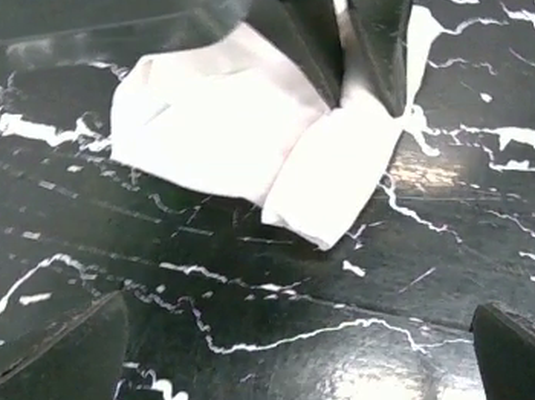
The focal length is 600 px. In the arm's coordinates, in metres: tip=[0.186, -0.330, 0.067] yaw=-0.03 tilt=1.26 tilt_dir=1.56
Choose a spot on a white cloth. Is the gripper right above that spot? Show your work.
White cloth: at (223, 118)
Where the gripper would land: (312, 363)
Offset right in the picture ≈ -0.035 m
Offset up in the picture ≈ 0.093 m
Picture right, in the arm's axes = (cos(yaw), sin(yaw)) = (cos(-0.03), sin(-0.03)) = (1.000, -0.030)
Picture up, in the arm's axes = (-sin(yaw), cos(yaw)) = (0.030, 1.000)
Move = offset right × picture right + offset up × picture up = -0.035 × (1.000, -0.030) + 0.093 × (0.030, 1.000) = (-0.032, 0.094) m
Target = tip + move = (0.186, -0.330) + (-0.032, 0.094) = (0.154, -0.236) m
Length of the move = √((-0.032)² + 0.094²) = 0.099 m
Lined up (within 0.02 m)? 0.099 ≥ 0.02, so no
